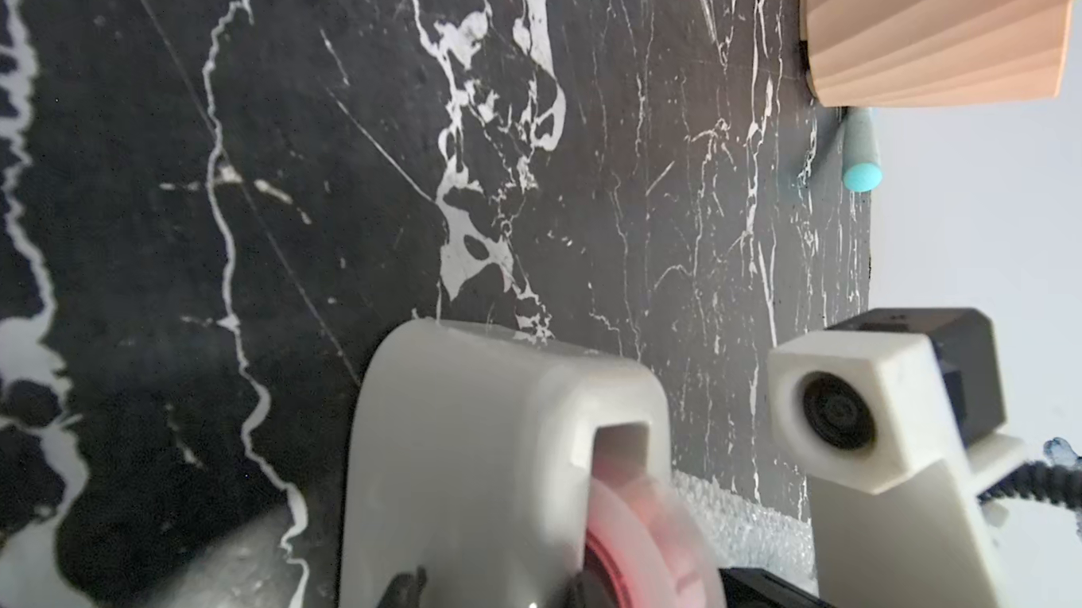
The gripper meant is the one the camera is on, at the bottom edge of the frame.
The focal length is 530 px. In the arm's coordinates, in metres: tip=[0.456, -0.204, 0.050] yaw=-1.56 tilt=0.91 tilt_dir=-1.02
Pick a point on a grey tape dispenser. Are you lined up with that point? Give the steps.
Grey tape dispenser: at (494, 464)
Going straight down, the gripper lands at: (495, 603)
Offset right in the image ≈ -0.004 m
Offset up in the image ≈ 0.025 m
Image right, in the arm's axes = (cos(yaw), sin(yaw)) = (cos(-1.56), sin(-1.56)) = (0.011, -1.000)
Image up, in the arm's axes = (-sin(yaw), cos(yaw)) = (1.000, 0.011)
Move = offset right * image right + offset up * image up = -0.004 * (0.011, -1.000) + 0.025 * (1.000, 0.011) = (0.025, 0.004) m
Target = tip + move = (0.456, -0.204) + (0.025, 0.004) = (0.481, -0.200) m
Length of the move = sqrt(0.025^2 + 0.004^2) = 0.025 m
Lined up (within 0.02 m)? 0.025 >= 0.02, so no
